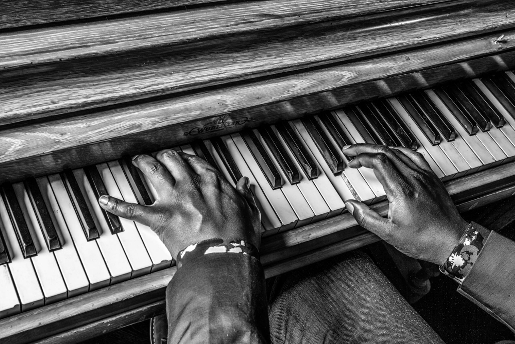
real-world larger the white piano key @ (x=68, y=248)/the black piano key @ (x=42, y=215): The white piano key.
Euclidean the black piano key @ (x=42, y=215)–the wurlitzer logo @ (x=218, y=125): 24 cm.
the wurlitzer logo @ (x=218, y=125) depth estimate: 95 cm.
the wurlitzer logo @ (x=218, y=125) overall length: 9 cm.
